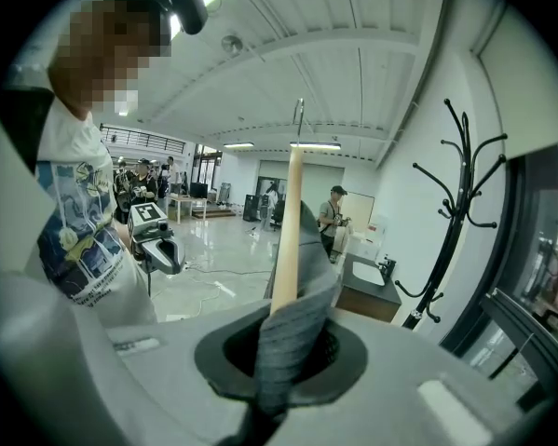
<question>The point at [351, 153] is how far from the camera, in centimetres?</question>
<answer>347.5 centimetres.</answer>
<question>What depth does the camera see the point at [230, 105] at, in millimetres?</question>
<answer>About 2302 millimetres from the camera.</answer>
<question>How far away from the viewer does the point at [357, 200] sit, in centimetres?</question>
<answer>Estimated at 356.1 centimetres.</answer>
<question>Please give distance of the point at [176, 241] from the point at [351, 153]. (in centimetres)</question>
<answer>About 441.4 centimetres apart.</answer>
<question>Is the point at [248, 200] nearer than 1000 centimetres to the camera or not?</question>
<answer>Yes</answer>
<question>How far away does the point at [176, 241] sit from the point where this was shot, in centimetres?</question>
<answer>About 29.6 centimetres.</answer>
